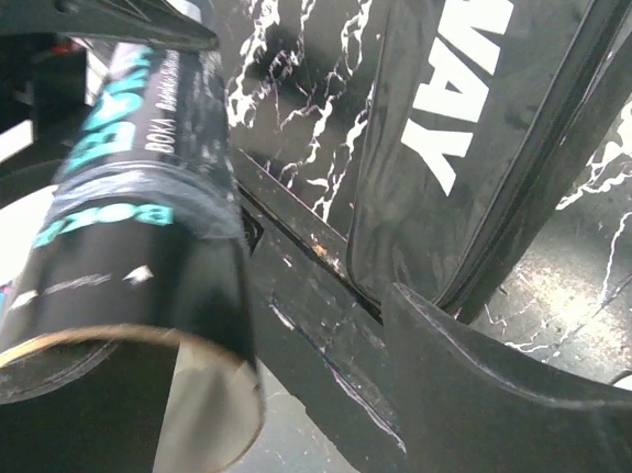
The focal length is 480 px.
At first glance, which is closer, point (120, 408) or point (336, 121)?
point (120, 408)

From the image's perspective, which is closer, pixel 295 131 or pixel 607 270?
pixel 607 270

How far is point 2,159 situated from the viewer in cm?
24.4

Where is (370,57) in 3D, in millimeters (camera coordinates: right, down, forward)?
(42, -139, 371)

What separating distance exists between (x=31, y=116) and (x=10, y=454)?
249mm

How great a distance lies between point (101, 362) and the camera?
8.5 cm

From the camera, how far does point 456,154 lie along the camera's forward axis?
33.5cm

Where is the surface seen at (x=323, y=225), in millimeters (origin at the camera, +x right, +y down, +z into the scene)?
(6, -10, 413)

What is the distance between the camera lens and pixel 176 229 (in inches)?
4.58

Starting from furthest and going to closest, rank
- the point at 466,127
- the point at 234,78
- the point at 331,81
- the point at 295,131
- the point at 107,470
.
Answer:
1. the point at 234,78
2. the point at 295,131
3. the point at 331,81
4. the point at 466,127
5. the point at 107,470

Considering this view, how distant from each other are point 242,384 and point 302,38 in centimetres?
35.8

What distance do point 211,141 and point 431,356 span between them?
10.9 centimetres

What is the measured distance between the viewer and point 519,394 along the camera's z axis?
6.7 cm

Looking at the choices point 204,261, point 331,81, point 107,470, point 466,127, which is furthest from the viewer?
point 331,81

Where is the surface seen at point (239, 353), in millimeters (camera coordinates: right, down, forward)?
(-17, 26, 106)

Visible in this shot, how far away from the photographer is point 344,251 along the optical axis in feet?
1.333

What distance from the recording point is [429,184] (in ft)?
1.132

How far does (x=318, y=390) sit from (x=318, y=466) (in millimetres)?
73

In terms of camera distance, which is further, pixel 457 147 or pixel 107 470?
pixel 457 147

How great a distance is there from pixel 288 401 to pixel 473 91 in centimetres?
31.0

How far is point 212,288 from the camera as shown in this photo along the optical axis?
0.111 metres

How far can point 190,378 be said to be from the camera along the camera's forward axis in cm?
12.3

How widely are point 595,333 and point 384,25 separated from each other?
10.14 inches
